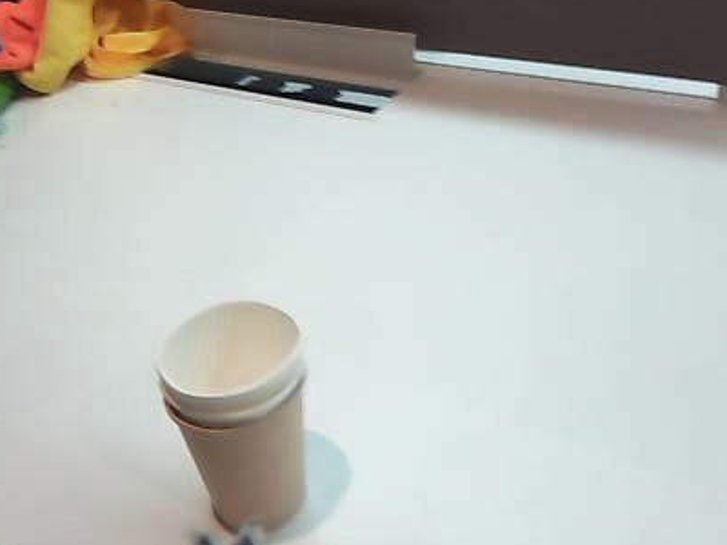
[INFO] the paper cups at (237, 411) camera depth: 39.9 cm
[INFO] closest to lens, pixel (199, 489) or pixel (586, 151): pixel (199, 489)
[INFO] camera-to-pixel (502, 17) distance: 87.8 cm
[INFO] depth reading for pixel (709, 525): 45.2 cm
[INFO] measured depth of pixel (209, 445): 41.3 cm
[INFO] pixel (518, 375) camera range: 55.0 cm
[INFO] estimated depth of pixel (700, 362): 54.8 cm
